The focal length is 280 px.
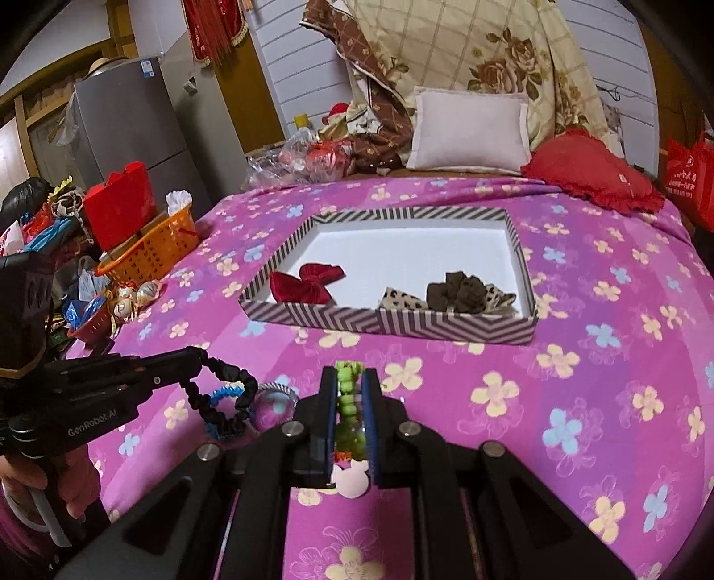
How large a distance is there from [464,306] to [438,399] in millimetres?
85

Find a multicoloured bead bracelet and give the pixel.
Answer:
(348, 402)

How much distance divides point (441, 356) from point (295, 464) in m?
0.195

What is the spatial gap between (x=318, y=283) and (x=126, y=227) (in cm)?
55.4

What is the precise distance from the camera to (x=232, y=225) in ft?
2.242

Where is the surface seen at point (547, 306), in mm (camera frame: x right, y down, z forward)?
(218, 2, 234)

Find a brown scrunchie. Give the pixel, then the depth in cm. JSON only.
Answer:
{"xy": [464, 292], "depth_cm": 22.9}

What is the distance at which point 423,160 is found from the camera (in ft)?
2.505

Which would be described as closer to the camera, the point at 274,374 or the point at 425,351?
the point at 425,351

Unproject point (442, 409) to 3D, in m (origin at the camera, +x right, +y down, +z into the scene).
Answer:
(0.077, 0.083, 0.195)

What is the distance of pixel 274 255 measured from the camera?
388 millimetres

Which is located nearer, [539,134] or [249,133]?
[539,134]

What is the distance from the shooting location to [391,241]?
1.309 ft

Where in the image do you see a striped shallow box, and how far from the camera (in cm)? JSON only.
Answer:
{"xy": [388, 324], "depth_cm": 25.4}

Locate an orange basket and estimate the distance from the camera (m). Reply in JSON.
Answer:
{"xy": [152, 250], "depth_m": 0.549}

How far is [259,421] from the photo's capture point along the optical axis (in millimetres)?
228

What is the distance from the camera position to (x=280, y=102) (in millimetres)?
1062

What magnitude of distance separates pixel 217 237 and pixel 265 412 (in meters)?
0.574

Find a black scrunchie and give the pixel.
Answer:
(232,402)

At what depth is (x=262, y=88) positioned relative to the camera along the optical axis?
3.305 feet

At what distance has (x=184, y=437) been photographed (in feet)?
0.741

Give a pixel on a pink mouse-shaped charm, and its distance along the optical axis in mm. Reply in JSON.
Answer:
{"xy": [353, 482], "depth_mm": 163}

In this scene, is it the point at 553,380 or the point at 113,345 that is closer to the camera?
the point at 553,380
